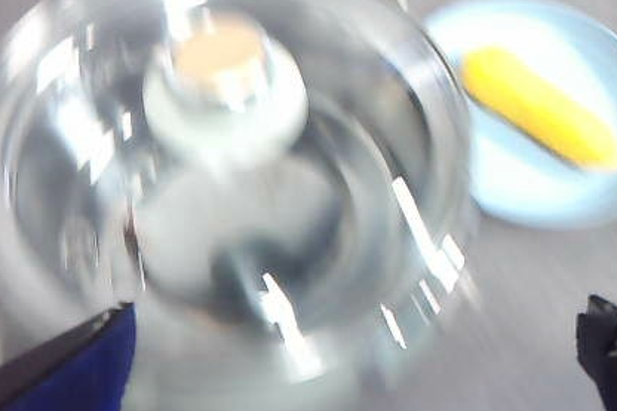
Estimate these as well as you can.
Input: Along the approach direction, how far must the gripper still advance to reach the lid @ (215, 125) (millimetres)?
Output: 166 mm.
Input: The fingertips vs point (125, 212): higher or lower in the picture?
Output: Lower.
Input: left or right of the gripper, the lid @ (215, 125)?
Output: Left.
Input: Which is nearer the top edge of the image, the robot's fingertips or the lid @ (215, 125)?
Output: The lid @ (215, 125).
